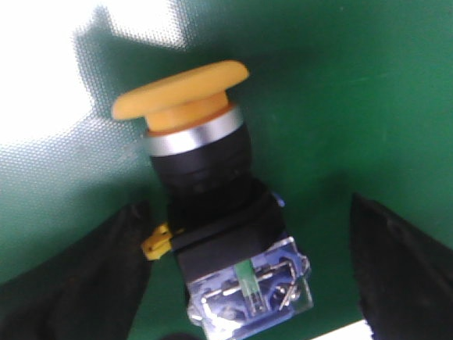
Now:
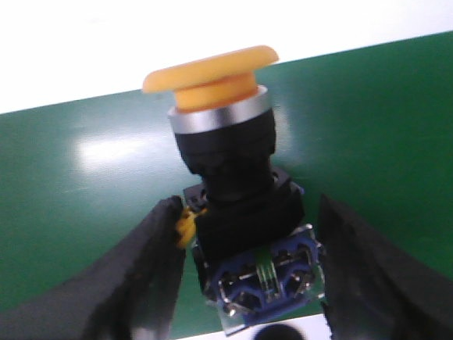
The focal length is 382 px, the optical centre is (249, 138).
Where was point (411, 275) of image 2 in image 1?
on the gripper
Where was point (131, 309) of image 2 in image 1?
on the gripper
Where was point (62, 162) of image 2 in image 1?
out of view
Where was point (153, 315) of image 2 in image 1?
on the gripper
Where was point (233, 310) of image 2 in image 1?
moved
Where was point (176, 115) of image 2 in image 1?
moved
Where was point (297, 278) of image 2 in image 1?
moved
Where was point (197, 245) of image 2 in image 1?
on the gripper
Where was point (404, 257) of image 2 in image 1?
on the gripper
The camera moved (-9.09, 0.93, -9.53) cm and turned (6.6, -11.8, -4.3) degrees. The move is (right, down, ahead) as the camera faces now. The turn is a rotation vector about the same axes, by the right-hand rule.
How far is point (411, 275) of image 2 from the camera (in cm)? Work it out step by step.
In image 1: it moves with the camera, so can't triangulate
Depth: about 7.8 cm
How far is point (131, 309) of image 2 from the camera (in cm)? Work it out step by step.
In image 1: it moves with the camera, so can't triangulate
Depth: about 7.8 cm
